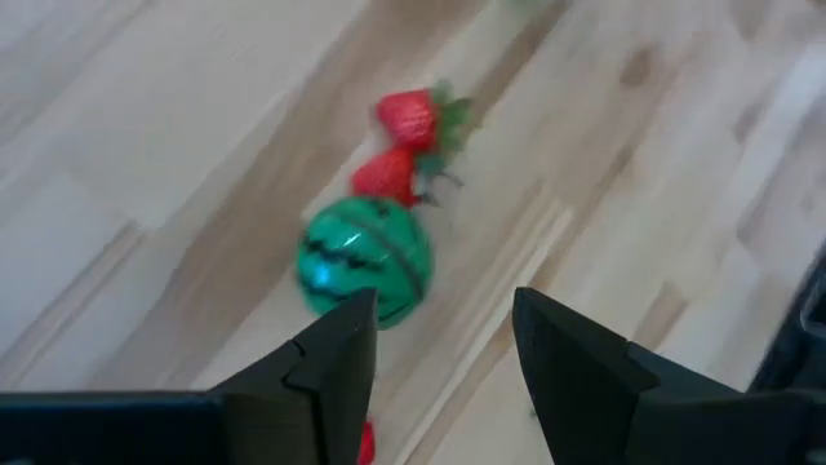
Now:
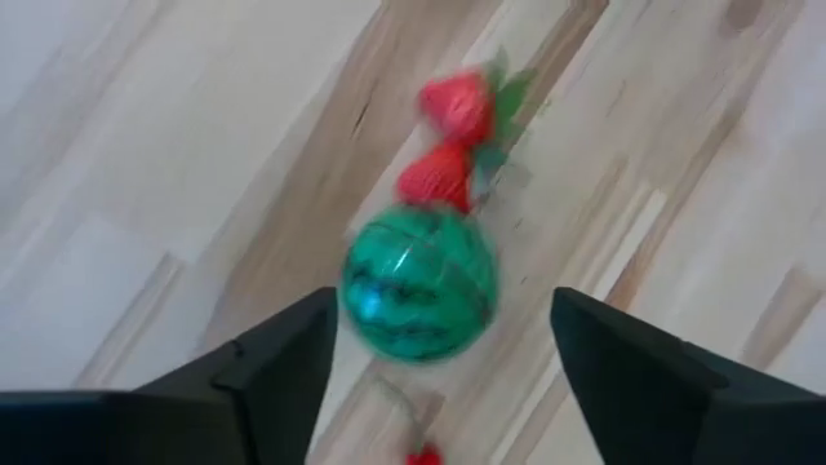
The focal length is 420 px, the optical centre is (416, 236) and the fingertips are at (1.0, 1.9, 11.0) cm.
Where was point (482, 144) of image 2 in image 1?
[425, 153]
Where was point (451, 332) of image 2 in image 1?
[387, 303]
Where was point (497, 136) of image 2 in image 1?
[438, 148]
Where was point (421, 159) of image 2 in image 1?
[374, 159]
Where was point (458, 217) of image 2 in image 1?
[403, 210]
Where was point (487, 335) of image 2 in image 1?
[419, 312]
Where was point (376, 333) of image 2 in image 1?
[327, 300]
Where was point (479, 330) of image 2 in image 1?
[412, 304]
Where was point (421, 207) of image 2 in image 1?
[373, 197]
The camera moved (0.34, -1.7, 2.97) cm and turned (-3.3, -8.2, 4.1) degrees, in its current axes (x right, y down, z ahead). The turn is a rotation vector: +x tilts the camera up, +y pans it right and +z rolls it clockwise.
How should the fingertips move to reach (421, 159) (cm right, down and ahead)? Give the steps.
Same point in image 1: (374, 159)
Lens distortion: small
With the camera's turn undone = (374, 159) rotated by (3.3, 8.2, -4.1) degrees = (428, 135)
Disparity in y = 135 - 159 = -24 px
Pixels from centre = 135 - 236 = -101 px
Depth = (focal length · move down - pixels from centre · move ahead) / disparity = (420 · (-1.7) - (-101) · 2.97) / (-24) = (-714 - (-299.97)) / (-24) = -414.03 / (-24) = 17.3 cm
Right of the camera = (x - centre x) · depth / focal length = (421 - 416) · 17.3 / 420 = 0.2 cm
Down from the camera = (y - centre y) · depth / focal length = (159 - 236) · 17.3 / 420 = -3.2 cm
From the fingertips = (right, down, depth) - fingertips = (0.2, -3.2, 17.3) - (1.0, 1.9, 11.0) = (-0.8, -5.1, 6.3) cm
Between the fingers? no
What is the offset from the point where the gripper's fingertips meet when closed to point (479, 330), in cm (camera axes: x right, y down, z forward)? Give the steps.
Same point in image 1: (412, 304)
Lens distortion: small
With the camera's turn undone = (412, 304) rotated by (3.3, 8.2, -4.1) degrees = (476, 278)
Disparity in y = 278 - 330 = -52 px
Pixels from centre = 278 - 236 = 42 px
Depth = (focal length · move down - pixels from centre · move ahead) / disparity = (420 · (-1.7) - 42 · 2.97) / (-52) = (-714 - 124.74) / (-52) = -838.74 / (-52) = 16.1 cm
Right of the camera = (x - centre x) · depth / focal length = (479 - 416) · 16.1 / 420 = 2.4 cm
Down from the camera = (y - centre y) · depth / focal length = (330 - 236) · 16.1 / 420 = 3.6 cm
From the fingertips = (right, down, depth) - fingertips = (2.4, 3.6, 16.1) - (1.0, 1.9, 11.0) = (1.4, 1.7, 5.1) cm
Between the fingers? no
